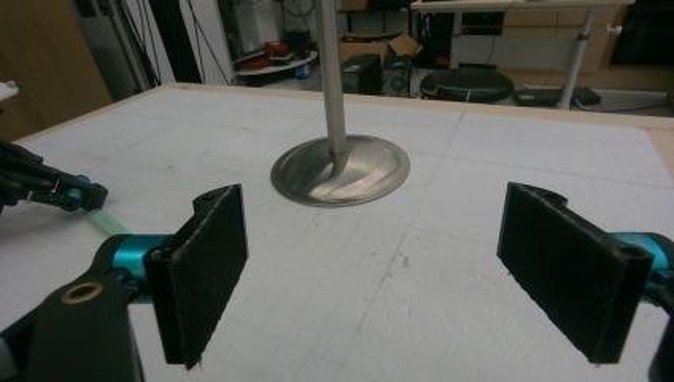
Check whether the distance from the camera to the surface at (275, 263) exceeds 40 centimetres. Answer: nope
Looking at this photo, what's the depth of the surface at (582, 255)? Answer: about 6.8 centimetres
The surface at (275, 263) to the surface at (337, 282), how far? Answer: about 5.2 centimetres
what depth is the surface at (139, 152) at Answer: about 45.7 centimetres
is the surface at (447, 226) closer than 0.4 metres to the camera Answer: yep
